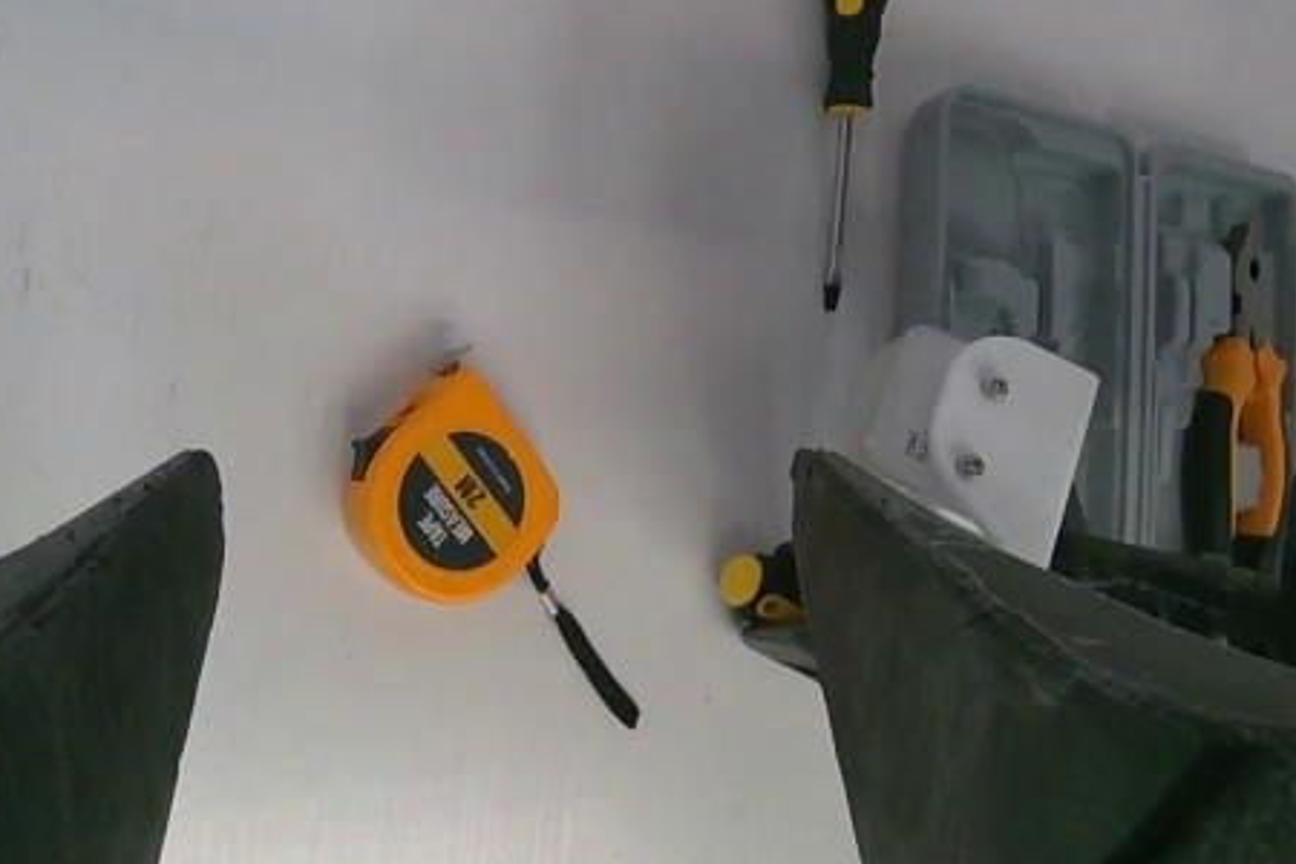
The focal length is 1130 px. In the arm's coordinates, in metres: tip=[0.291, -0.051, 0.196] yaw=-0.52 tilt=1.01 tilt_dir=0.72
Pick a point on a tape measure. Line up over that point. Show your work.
Tape measure: pixel (450, 493)
Going straight down, the gripper lands at: (210, 441)
Gap right in the picture ≈ 0.065 m
Gap up in the picture ≈ -0.016 m
Picture right, in the arm's axes = (cos(yaw), sin(yaw)) = (cos(-0.52), sin(-0.52)) = (0.868, -0.497)
Picture up, in the arm's axes = (-sin(yaw), cos(yaw)) = (0.497, 0.868)
Move = gap right * picture right + gap up * picture up = 0.065 * (0.868, -0.497) + (-0.016) * (0.497, 0.868) = (0.048, -0.046) m
Goal = tip + move = (0.291, -0.051) + (0.048, -0.046) = (0.339, -0.097) m
Length of the move = sqrt(0.048^2 + (-0.046)^2) = 0.066 m
Lined up before the move (within 0.02 m)? 0.066 >= 0.02, so no
